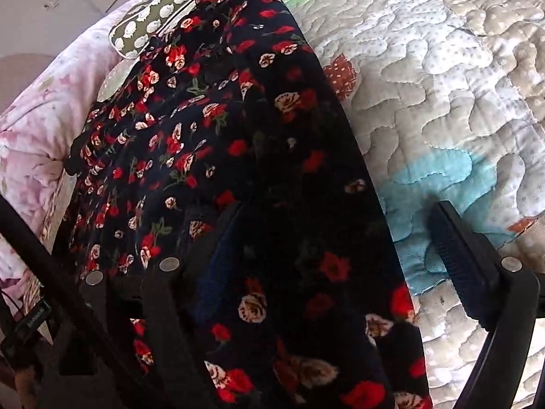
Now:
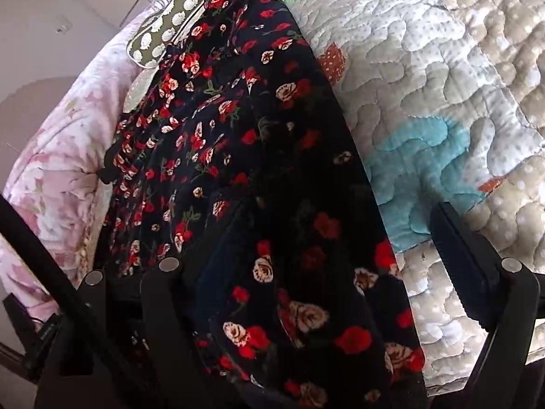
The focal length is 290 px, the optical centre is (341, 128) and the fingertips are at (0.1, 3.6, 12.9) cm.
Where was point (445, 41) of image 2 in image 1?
[471, 67]
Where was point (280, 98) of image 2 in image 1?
[280, 108]
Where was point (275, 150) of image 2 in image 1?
[271, 170]
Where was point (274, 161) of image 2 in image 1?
[269, 182]
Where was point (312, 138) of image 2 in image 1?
[317, 160]
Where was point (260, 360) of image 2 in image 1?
[243, 406]
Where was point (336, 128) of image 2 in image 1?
[346, 152]
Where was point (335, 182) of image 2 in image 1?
[344, 215]
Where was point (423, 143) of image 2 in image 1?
[446, 179]
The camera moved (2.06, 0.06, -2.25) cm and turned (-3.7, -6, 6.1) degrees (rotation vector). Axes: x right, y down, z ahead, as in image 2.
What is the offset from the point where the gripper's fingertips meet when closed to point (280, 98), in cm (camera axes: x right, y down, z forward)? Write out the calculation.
Match in image 1: (280, 108)
Lens distortion: small
Without the rotation = (280, 108) rotated by (3.7, 6, -6.1) degrees = (308, 95)
Parallax in x = 308 - 280 = 28 px
Pixels from centre = 308 - 341 = -33 px
Depth = (focal length * move right - pixels from centre * move ahead) / parallax = (290 * 2.06 - (-33) * (-2.25)) / 28 = (597.4 - 74.25) / 28 = 523.15 / 28 = 18.7 cm
Right of the camera = (x - centre x) * depth / focal length = (280 - 341) * 18.7 / 290 = -3.9 cm
Down from the camera = (y - centre y) * depth / focal length = (98 - 128) * 18.7 / 290 = -1.9 cm
Offset = (right, down, depth) - fingertips = (-3.9, -1.9, 18.7) - (0.1, 3.6, 12.9) = (-4.0, -5.5, 5.8) cm
If I closed now, would that point be between the fingertips? no
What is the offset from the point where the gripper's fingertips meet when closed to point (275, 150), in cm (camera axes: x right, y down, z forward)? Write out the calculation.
Match in image 1: (271, 170)
Lens distortion: small
Without the rotation = (271, 170) rotated by (3.7, 6, -6.1) degrees = (307, 156)
Parallax in x = 307 - 275 = 32 px
Pixels from centre = 307 - 341 = -34 px
Depth = (focal length * move right - pixels from centre * move ahead) / parallax = (290 * 2.06 - (-34) * (-2.25)) / 32 = (597.4 - 76.5) / 32 = 520.9 / 32 = 16.3 cm
Right of the camera = (x - centre x) * depth / focal length = (275 - 341) * 16.3 / 290 = -3.7 cm
Down from the camera = (y - centre y) * depth / focal length = (150 - 128) * 16.3 / 290 = 1.2 cm
Offset = (right, down, depth) - fingertips = (-3.7, 1.2, 16.3) - (0.1, 3.6, 12.9) = (-3.8, -2.4, 3.4) cm
If I closed now, would that point be between the fingertips? no
